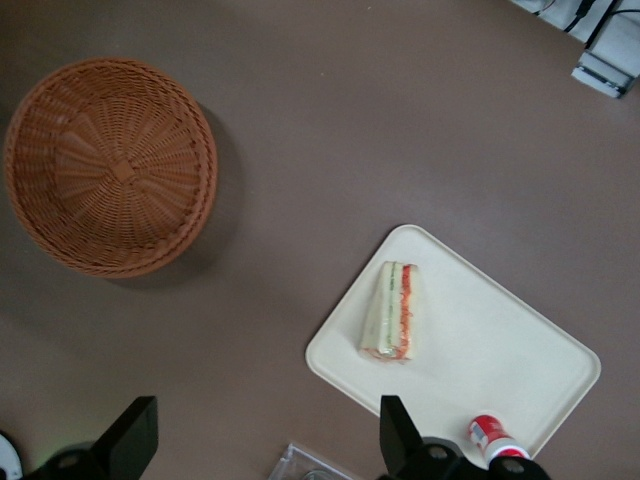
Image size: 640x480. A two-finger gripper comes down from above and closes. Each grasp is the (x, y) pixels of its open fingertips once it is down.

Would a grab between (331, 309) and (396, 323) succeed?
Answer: No

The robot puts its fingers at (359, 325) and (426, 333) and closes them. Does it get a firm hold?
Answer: Yes

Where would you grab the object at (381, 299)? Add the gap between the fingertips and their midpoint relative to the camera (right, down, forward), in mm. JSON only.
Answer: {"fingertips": [[360, 321], [425, 332]], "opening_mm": 85, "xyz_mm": [91, 106, 501]}

